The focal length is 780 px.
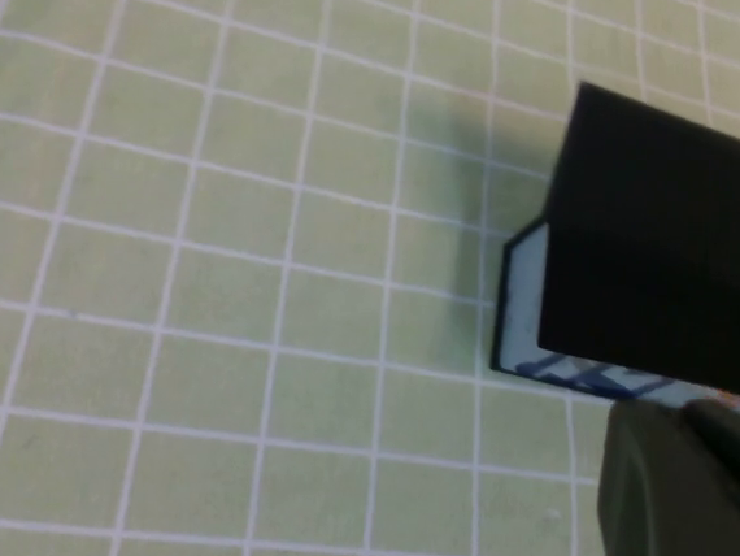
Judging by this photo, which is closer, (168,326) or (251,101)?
(168,326)

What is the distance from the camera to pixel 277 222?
354mm

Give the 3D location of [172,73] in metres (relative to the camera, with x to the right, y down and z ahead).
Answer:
(-0.091, -0.094, 0.365)

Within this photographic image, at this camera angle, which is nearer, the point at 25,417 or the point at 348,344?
the point at 25,417

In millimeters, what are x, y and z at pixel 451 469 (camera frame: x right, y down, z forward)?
(35, 83, 337)

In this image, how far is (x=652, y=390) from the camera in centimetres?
36.2

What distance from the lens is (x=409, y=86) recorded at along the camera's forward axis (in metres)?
0.41

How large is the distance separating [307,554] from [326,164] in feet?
0.58

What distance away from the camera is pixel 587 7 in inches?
18.62

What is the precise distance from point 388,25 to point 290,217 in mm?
130

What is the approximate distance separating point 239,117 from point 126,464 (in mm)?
165

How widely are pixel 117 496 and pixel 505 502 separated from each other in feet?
0.53

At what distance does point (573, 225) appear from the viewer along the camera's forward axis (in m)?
0.36

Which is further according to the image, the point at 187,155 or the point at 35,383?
the point at 187,155

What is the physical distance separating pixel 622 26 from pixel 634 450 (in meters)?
0.43

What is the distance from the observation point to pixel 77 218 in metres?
0.33

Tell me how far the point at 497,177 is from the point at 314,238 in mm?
108

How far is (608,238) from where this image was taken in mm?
363

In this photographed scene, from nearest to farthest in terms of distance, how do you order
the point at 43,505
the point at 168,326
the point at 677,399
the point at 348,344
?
the point at 43,505 < the point at 168,326 < the point at 348,344 < the point at 677,399

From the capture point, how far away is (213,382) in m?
0.32

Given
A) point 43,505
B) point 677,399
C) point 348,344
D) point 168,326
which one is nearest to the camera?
point 43,505

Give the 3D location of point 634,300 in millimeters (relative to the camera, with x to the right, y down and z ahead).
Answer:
(120, 10, 358)

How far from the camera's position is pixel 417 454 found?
33.5 centimetres
